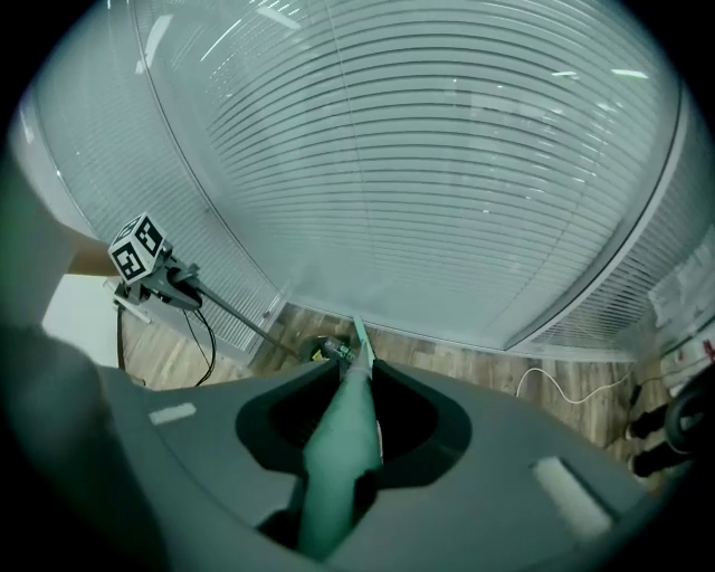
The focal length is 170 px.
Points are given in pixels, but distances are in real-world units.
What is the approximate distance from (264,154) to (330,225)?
25.2 cm

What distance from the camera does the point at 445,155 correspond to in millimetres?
231

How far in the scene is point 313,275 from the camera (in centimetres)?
70.0

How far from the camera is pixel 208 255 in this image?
57.4 cm

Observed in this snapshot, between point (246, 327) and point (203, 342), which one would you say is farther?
point (246, 327)

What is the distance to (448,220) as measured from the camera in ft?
1.063

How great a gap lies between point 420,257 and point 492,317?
0.385m

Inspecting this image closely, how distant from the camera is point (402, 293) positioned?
0.586 meters

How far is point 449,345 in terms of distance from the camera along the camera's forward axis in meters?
0.712

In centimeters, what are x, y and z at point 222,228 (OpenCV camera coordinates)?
(-58.6, -23.2, 60.7)

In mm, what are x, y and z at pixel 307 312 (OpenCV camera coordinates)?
(-296, 182, 979)

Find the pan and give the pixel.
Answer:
(327, 351)

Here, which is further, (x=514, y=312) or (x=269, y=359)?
(x=269, y=359)

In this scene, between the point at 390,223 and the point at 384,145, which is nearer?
the point at 384,145

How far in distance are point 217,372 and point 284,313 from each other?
58.5 centimetres

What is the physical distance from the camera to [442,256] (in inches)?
15.85

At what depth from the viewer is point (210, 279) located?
60.1 centimetres

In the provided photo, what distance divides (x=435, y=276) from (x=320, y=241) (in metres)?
0.367
